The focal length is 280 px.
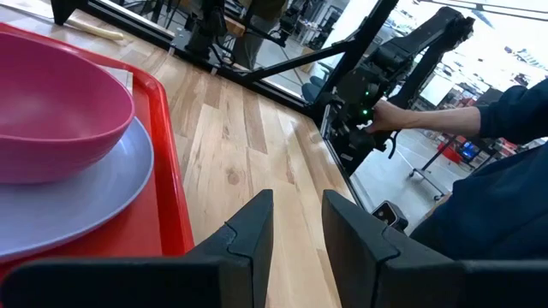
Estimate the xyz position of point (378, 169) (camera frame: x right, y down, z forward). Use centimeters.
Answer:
(131.5, 17.0, 356.2)

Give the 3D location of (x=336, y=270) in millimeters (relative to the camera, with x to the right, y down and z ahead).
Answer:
(19, 36, 88)

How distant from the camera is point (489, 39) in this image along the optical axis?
400.4 cm

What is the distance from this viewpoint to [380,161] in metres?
3.923

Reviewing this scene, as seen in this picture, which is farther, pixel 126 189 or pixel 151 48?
pixel 151 48

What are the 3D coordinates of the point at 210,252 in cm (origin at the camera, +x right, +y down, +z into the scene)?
(-1.4, 2.1, 6.1)

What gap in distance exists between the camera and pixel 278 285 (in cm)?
28.8

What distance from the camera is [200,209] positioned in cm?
31.9

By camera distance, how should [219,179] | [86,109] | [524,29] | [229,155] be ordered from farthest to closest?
[524,29] → [229,155] → [219,179] → [86,109]

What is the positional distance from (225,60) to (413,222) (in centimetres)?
275.5

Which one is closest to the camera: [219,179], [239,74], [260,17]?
[219,179]

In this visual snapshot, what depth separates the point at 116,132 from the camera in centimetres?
21.8

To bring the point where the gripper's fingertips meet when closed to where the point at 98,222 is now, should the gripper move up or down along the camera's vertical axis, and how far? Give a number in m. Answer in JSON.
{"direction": "down", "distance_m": 0.030}

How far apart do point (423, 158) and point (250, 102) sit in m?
4.456

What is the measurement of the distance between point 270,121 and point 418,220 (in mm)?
2849

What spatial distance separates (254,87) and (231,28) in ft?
3.416

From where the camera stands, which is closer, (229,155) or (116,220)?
(116,220)

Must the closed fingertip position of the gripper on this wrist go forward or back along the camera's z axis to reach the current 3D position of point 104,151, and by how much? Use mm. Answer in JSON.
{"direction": "forward", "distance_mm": 117}

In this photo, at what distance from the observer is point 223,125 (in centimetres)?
51.4

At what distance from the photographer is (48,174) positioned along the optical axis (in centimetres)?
20.0

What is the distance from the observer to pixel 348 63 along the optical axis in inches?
29.21

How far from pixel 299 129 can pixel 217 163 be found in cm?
33.7

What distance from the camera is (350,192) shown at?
0.552 m

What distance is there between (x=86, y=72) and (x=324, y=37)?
541.1cm

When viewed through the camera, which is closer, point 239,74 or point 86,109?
point 86,109

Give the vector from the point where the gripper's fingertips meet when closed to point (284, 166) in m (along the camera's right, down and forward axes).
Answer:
(0.006, -0.001, 0.393)

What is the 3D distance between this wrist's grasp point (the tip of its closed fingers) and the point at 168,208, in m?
0.208
